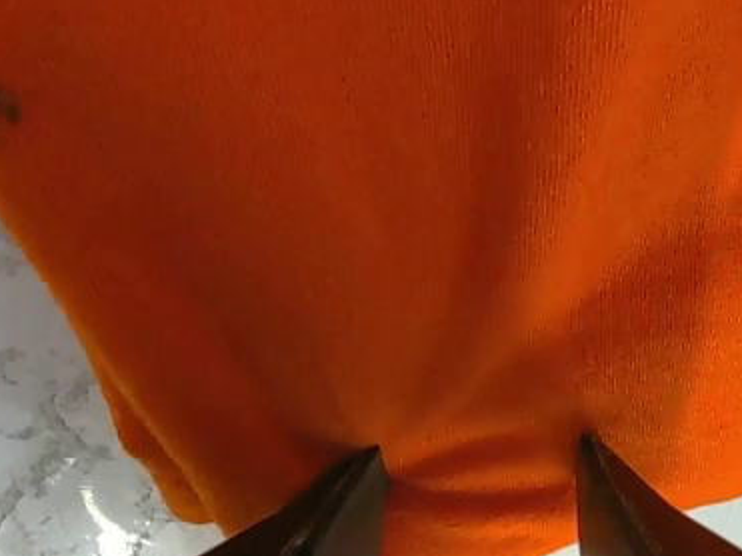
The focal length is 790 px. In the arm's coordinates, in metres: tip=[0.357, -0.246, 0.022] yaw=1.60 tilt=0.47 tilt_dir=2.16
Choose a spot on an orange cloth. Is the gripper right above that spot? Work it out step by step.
Orange cloth: at (459, 177)
Spot straight below the gripper: (472, 463)
Gap right in the image ≈ -0.004 m
Gap up in the image ≈ 0.062 m
Image right, in the arm's axes = (cos(yaw), sin(yaw)) = (cos(1.60), sin(1.60)) = (-0.029, 1.000)
Image up, in the arm's axes = (-sin(yaw), cos(yaw)) = (-1.000, -0.029)
Move = gap right * image right + gap up * image up = -0.004 * (-0.029, 1.000) + 0.062 * (-1.000, -0.029) = (-0.062, -0.006) m
Target = tip + move = (0.357, -0.246) + (-0.062, -0.006) = (0.295, -0.252) m
Distance to move = sqrt((-0.062)^2 + (-0.006)^2) = 0.062 m
Lined up (within 0.02 m)? 0.062 >= 0.02, so no
